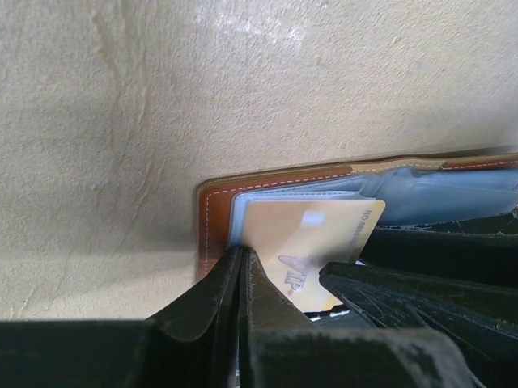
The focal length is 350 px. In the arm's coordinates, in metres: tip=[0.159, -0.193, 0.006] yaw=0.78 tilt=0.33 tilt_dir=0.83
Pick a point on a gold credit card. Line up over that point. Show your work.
Gold credit card: pixel (301, 234)
Spot straight below the gripper: (238, 244)
Gap right in the picture ≈ 0.024 m
Gap up in the picture ≈ 0.010 m
Picture right, in the arm's axes = (cos(yaw), sin(yaw)) = (cos(0.78), sin(0.78)) = (0.711, 0.703)
Picture up, in the arm's axes = (-sin(yaw), cos(yaw)) = (-0.703, 0.711)
Move = gap right × picture right + gap up × picture up = 0.024 × (0.711, 0.703) + 0.010 × (-0.703, 0.711) = (0.010, 0.024) m
New position = tip + move = (0.159, -0.193) + (0.010, 0.024) = (0.169, -0.169) m
Length of the move = √(0.010² + 0.024²) = 0.026 m
Lined up to begin with (within 0.02 m)? 0.026 ≥ 0.02, so no
